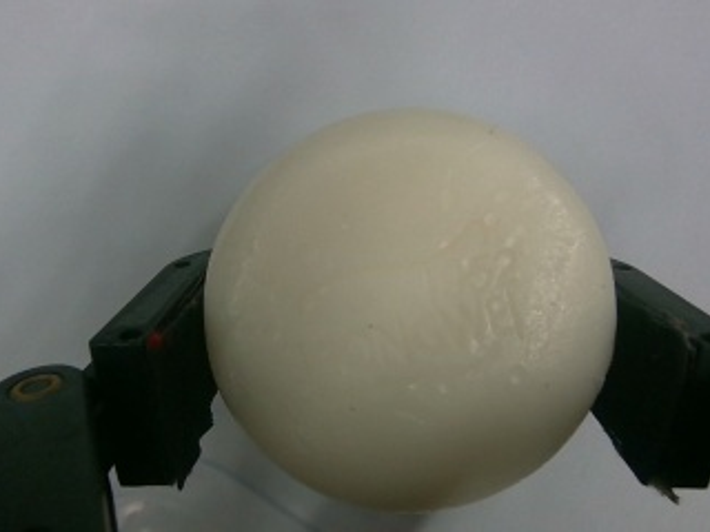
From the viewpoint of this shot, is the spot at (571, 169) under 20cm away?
Yes.
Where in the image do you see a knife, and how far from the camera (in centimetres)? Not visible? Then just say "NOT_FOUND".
NOT_FOUND
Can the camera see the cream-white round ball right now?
Yes.
